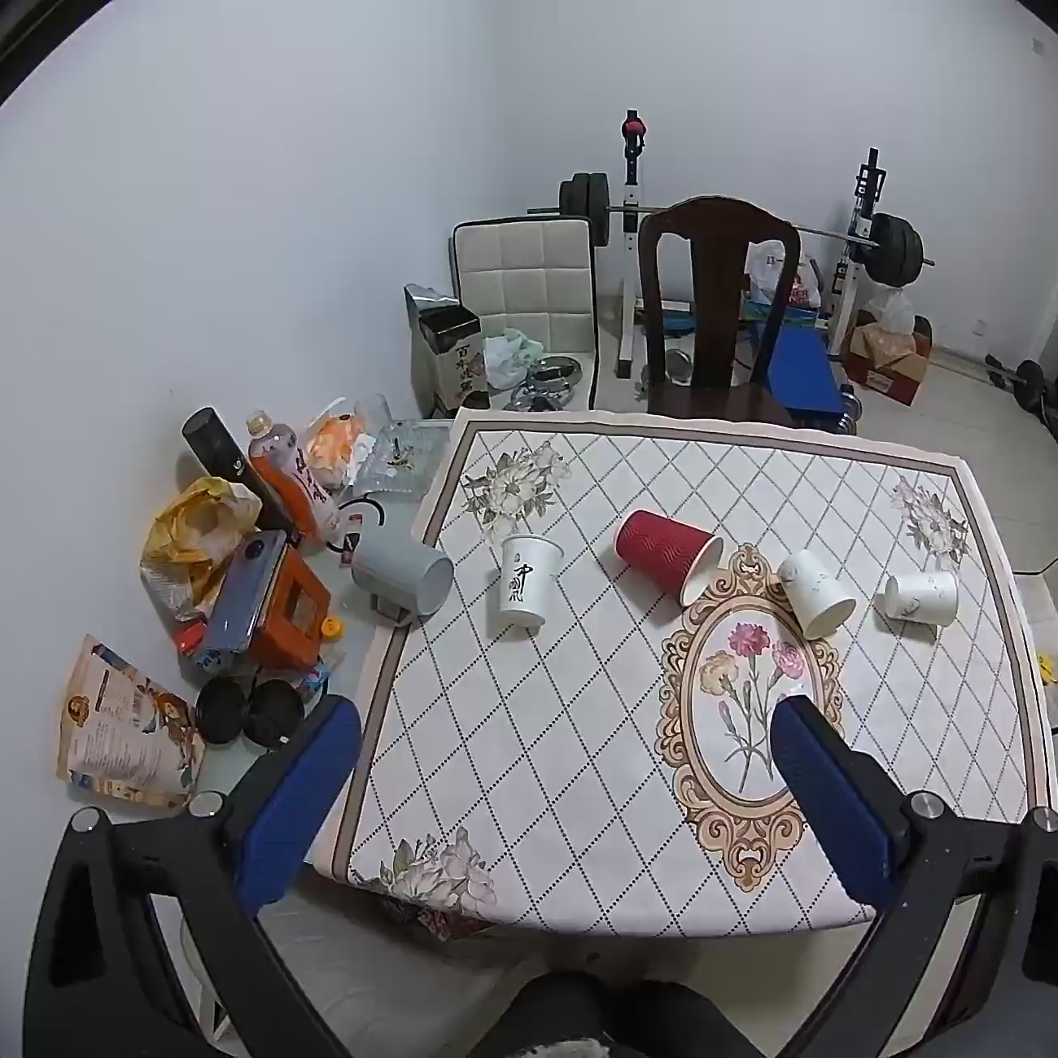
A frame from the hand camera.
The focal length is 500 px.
Operator: distance the white cup seen at (815,592) and the dark wooden chair seen at (710,310)
a) 96.1 cm
b) 189.7 cm
Robot: a
Operator: How broad is the red ribbed cup seen at (666,564)?
a) 3.3 cm
b) 4.9 cm
c) 11.1 cm
d) 7.4 cm
Robot: d
Operator: What's the length of the vector from the patterned tablecloth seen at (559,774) to the orange box seen at (290,611)?
a) 35.9 cm
b) 21.0 cm
Robot: a
Operator: the dark wooden chair or the orange box nearer to camera
a) the dark wooden chair
b) the orange box
Robot: b
Operator: What is the depth value of the white cup seen at (815,592)?
a) 111.2 cm
b) 51.2 cm
Robot: b
